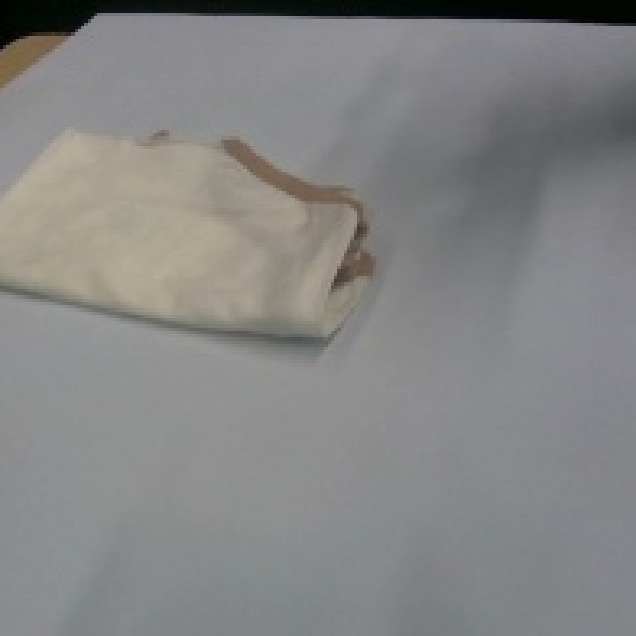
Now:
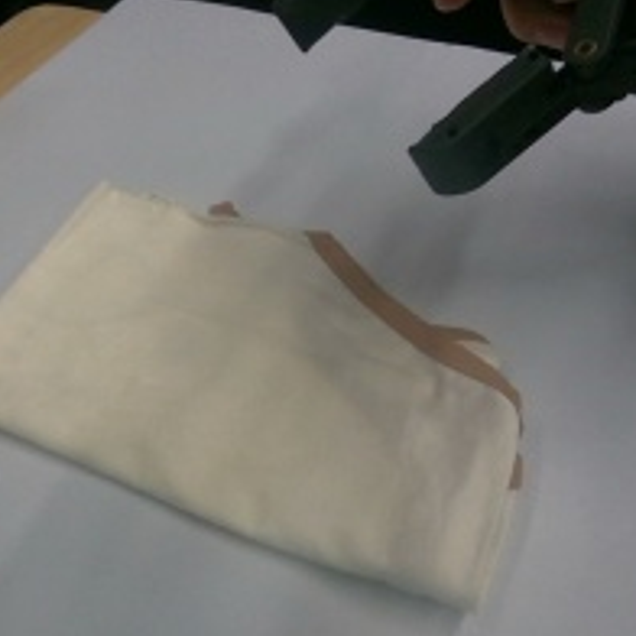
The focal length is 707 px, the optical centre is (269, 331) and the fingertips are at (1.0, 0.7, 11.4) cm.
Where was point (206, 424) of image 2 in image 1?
[141, 260]
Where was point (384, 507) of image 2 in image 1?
[262, 286]
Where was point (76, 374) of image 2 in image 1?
[46, 244]
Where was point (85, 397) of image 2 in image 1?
[53, 256]
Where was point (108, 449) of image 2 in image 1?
[70, 282]
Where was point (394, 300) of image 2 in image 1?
[284, 173]
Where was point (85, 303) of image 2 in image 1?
[55, 203]
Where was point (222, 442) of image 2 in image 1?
[152, 269]
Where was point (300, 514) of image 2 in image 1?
[204, 299]
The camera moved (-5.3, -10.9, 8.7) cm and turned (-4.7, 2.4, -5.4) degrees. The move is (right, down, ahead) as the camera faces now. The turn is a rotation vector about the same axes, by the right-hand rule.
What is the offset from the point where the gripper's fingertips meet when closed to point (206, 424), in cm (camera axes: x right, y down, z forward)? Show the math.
Match in image 1: (141, 260)
Lens distortion: small
With the camera's turn undone = (141, 260) rotated by (4.7, -2.4, 5.4) degrees = (119, 187)
Shift in y = 187 - 424 = -237 px
Pixels from centre = 187 - 331 = -144 px
Depth = (focal length · move down - pixels from centre · move ahead) / shift = (707 · (-10.9) - (-144) · 8.7) / (-237) = (-7706.3 - (-1252.8)) / (-237) = -6453.5 / (-237) = 27.2 cm
Right of the camera = (x - centre x) · depth / focal length = (206 - 269) · 27.2 / 707 = -2.4 cm
Down from the camera = (y - centre y) · depth / focal length = (424 - 331) · 27.2 / 707 = 3.6 cm
Offset = (right, down, depth) - fingertips = (-2.4, 3.6, 27.2) - (1.0, 0.7, 11.4) = (-3.4, 2.9, 15.8) cm
If I closed now, would that point be between the fingertips? no
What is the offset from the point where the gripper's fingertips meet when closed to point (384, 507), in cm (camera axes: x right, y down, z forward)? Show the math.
Match in image 1: (262, 286)
Lens distortion: small
With the camera's turn undone = (262, 286) rotated by (4.7, -2.4, 5.4) degrees = (239, 225)
Shift in y = 225 - 507 = -282 px
Pixels from centre = 225 - 331 = -106 px
Depth = (focal length · move down - pixels from centre · move ahead) / shift = (707 · (-10.9) - (-106) · 8.7) / (-282) = (-7706.3 - (-922.2)) / (-282) = -6784.1 / (-282) = 24.1 cm
Right of the camera = (x - centre x) · depth / focal length = (384 - 269) · 24.1 / 707 = 3.9 cm
Down from the camera = (y - centre y) · depth / focal length = (507 - 331) · 24.1 / 707 = 6.0 cm
Offset = (right, down, depth) - fingertips = (3.9, 6.0, 24.1) - (1.0, 0.7, 11.4) = (2.9, 5.3, 12.7) cm
If I closed now, would that point be between the fingertips? no
